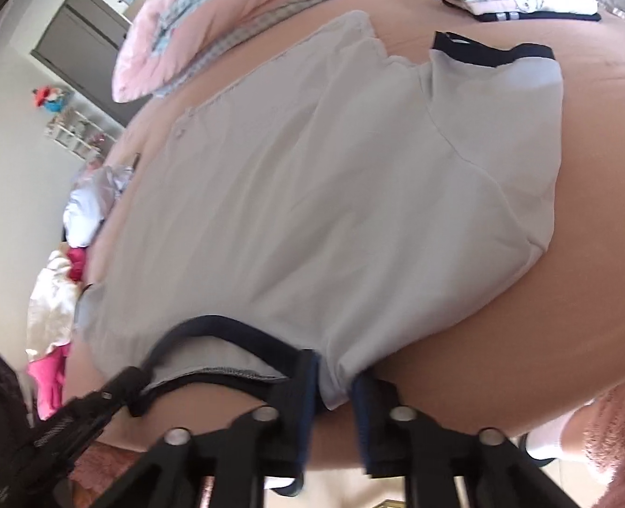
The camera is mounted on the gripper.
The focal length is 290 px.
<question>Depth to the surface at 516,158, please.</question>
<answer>The surface at 516,158 lies at roughly 0.106 m from the camera.</answer>
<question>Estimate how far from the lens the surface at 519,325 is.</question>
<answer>The surface at 519,325 sits 0.086 m from the camera.</answer>
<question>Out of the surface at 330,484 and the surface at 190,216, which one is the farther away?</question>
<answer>Given the surface at 330,484 and the surface at 190,216, the farther one from the lens is the surface at 330,484.</answer>
